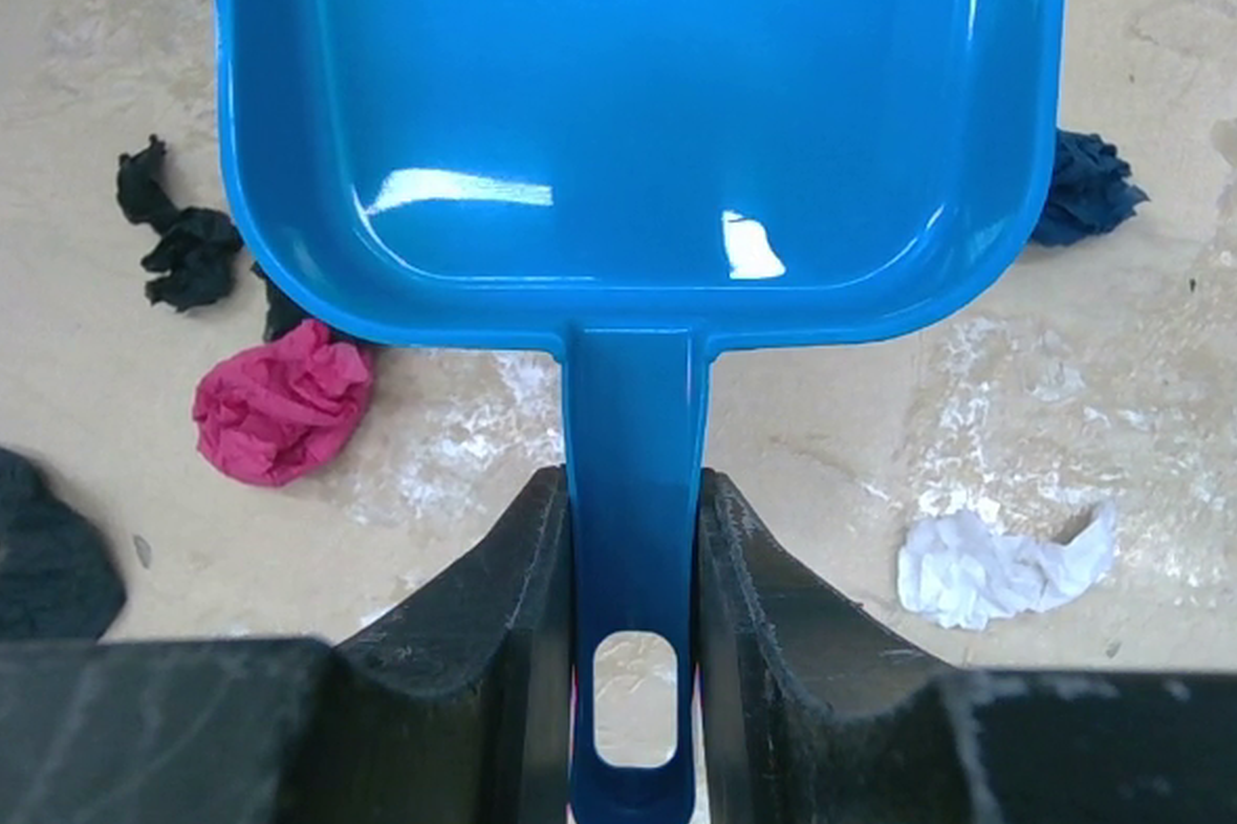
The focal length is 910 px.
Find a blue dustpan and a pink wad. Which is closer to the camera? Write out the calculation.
Blue dustpan: at (642, 76), depth ≈ 13.6 cm
Pink wad: at (284, 401), depth ≈ 32.1 cm
Compare the depths: 13.6 < 32.1
Closer to the camera: blue dustpan
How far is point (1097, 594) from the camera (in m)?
0.291
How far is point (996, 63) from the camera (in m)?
0.130
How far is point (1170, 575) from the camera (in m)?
0.288
